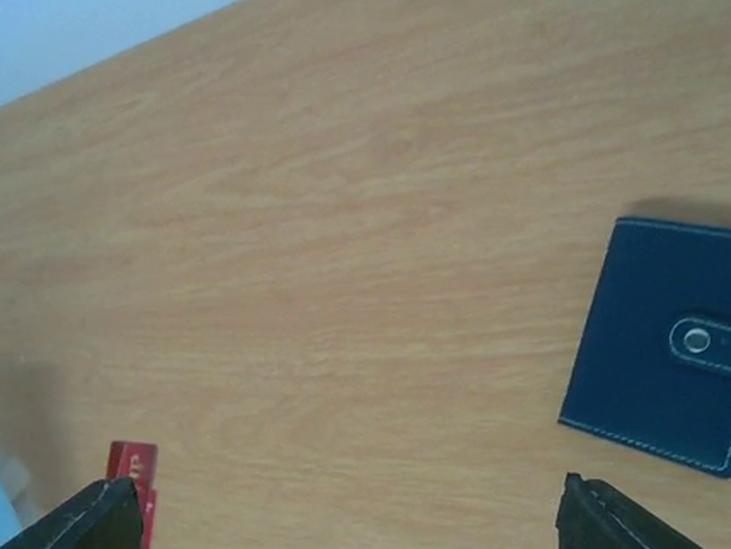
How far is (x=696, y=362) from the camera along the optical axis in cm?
28.3

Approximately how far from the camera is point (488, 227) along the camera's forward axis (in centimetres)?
38.1

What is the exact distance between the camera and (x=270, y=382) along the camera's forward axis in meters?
0.438

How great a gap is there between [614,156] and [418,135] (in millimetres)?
124

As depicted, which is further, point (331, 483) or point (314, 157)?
point (314, 157)

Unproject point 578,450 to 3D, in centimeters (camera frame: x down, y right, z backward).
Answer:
(8.4, 10.1, -32.1)

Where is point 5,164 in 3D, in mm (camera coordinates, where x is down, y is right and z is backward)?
(-123, -404, -736)

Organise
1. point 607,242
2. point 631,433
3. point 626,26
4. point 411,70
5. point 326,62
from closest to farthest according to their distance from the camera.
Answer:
1. point 631,433
2. point 607,242
3. point 626,26
4. point 411,70
5. point 326,62

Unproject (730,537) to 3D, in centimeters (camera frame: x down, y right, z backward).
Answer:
(10.9, 15.1, -27.9)

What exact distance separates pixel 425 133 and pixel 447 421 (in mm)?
178

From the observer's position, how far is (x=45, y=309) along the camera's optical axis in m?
0.612

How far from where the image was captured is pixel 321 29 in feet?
1.651

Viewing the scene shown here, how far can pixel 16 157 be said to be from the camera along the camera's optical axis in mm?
726

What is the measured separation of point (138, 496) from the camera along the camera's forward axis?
0.476m

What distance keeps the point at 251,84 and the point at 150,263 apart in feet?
0.543

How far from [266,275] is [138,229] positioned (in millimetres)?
162

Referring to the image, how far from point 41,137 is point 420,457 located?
1.856 feet

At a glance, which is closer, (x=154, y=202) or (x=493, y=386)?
(x=493, y=386)

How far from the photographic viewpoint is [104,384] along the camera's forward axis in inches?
21.03

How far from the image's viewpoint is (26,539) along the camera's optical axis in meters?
0.070

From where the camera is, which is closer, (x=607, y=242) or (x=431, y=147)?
(x=607, y=242)

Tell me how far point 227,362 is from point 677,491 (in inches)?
11.41

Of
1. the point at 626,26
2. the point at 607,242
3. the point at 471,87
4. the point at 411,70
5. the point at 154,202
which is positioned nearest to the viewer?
the point at 607,242
